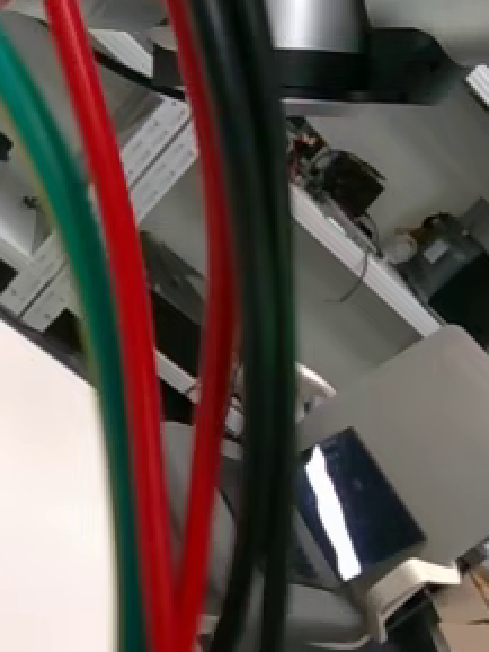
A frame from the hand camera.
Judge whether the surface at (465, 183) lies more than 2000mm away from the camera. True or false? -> true
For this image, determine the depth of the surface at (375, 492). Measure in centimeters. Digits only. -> 179.4
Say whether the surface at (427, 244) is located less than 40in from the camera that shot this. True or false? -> false
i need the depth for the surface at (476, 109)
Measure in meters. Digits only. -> 2.867
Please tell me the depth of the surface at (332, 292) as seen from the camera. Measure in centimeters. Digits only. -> 300.7
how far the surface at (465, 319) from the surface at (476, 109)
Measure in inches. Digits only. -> 26.9
